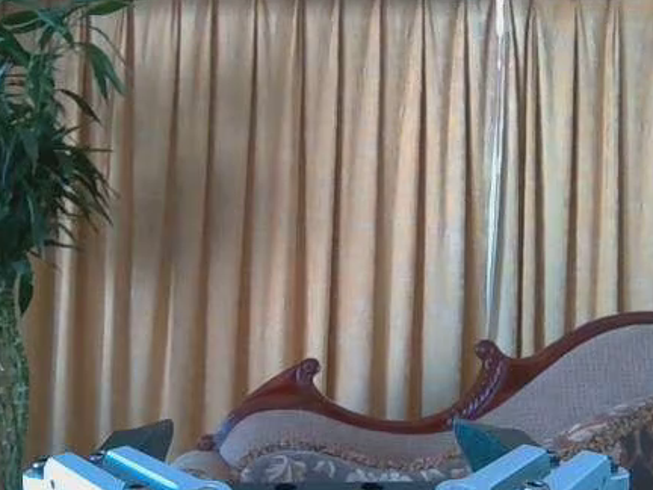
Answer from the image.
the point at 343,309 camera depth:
243.2 centimetres.
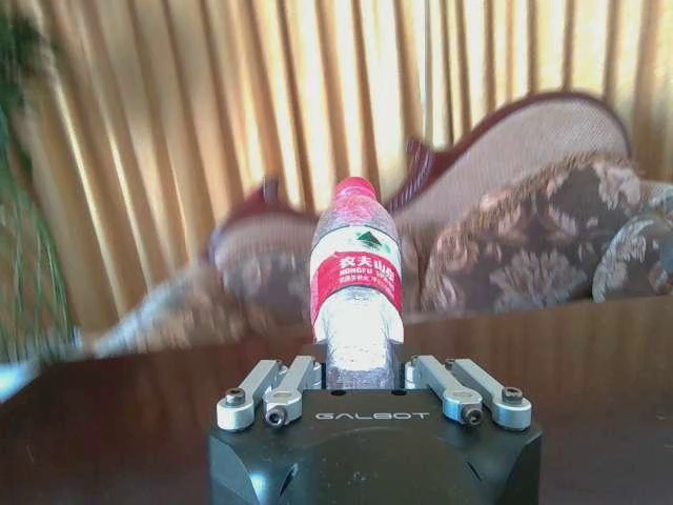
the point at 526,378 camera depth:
35.0 centimetres.
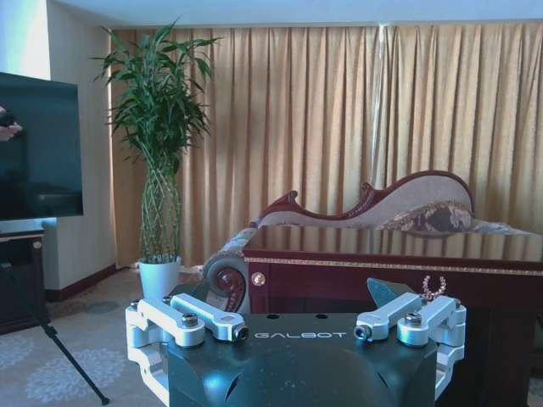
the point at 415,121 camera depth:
305.3 centimetres.
